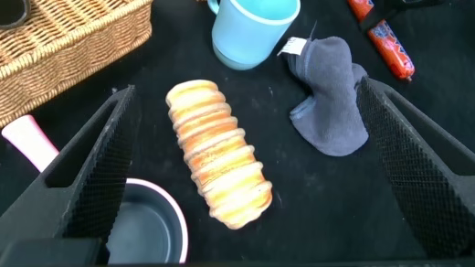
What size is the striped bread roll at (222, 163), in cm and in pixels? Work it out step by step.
Physical span ≈ 14.0 cm
Endpoints: (180, 84), (252, 219)
Span in pixels = sqrt((252 - 180)^2 + (219 - 84)^2) = 153 px
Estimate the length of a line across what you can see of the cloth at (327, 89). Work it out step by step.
Physical span ≈ 13.7 cm
Endpoints: (323, 39), (333, 156)
Span in pixels = sqrt((333 - 323)^2 + (156 - 39)^2) = 117 px
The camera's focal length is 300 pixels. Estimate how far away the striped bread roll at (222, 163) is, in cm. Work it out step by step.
Distance from the camera = focal length * physical span / span in pixels = 300 * 14.0 / 153 = 27.5 cm
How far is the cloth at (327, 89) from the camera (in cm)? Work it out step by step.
Distance from the camera = focal length * physical span / span in pixels = 300 * 13.7 / 117 = 35.1 cm
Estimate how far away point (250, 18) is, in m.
0.278
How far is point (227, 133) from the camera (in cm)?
27.3
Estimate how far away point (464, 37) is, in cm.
51.3
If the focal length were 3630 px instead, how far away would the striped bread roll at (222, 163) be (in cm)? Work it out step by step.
Distance from the camera = focal length * physical span / span in pixels = 3630 * 14.0 / 153 = 332.2 cm
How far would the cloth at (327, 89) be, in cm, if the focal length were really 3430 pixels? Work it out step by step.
Distance from the camera = focal length * physical span / span in pixels = 3430 * 13.7 / 117 = 401.6 cm
